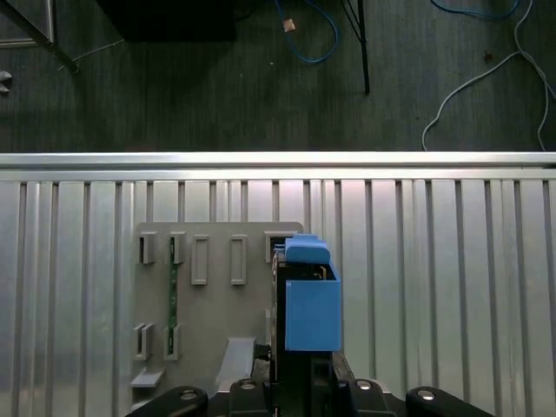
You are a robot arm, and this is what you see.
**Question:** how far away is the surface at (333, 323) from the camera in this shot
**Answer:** 0.114 metres

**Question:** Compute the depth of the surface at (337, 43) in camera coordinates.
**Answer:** 1.314 metres

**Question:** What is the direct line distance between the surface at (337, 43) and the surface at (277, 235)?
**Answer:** 1.147 metres

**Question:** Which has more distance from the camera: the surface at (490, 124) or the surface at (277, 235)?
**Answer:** the surface at (490, 124)

